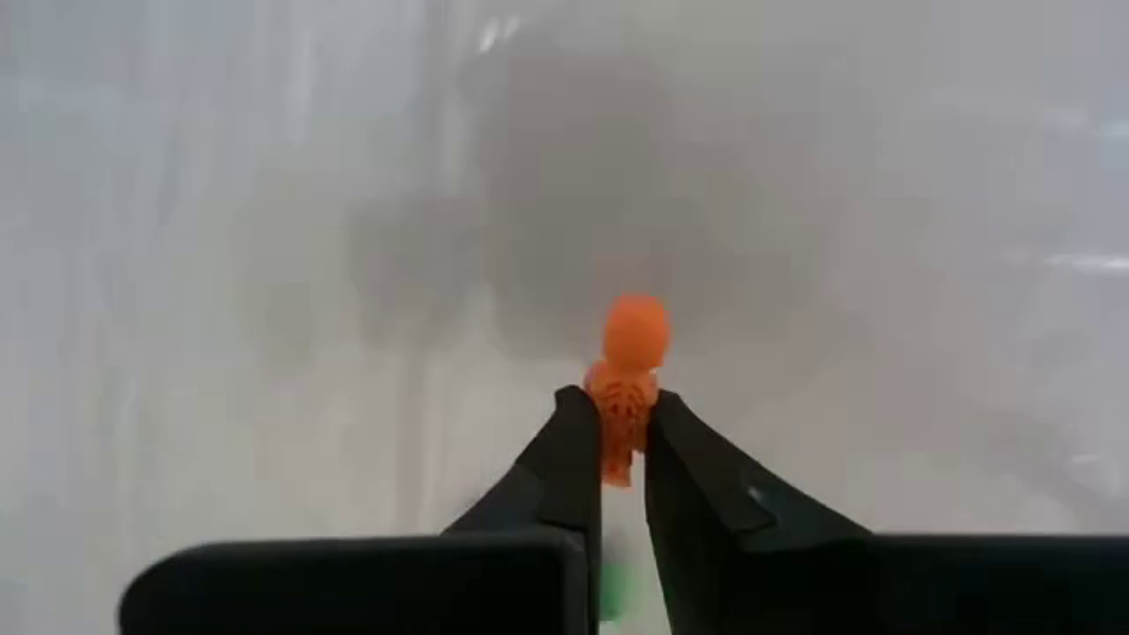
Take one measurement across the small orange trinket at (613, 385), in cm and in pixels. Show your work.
Physical size: about 1.3 cm
Opposite edges: (586, 378), (656, 398)
Size in pixels = sqrt((656 - 586)^2 + (398 - 378)^2) = 73 px
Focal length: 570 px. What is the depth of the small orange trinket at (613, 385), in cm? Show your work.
Distance from the camera = focal length * physical size / size in pixels = 570 * 1.3 / 73 = 10.2 cm
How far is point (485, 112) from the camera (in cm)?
10.8
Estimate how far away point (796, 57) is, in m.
0.10
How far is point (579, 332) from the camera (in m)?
0.12
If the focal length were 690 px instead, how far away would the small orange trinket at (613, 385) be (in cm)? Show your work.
Distance from the camera = focal length * physical size / size in pixels = 690 * 1.3 / 73 = 12.3 cm
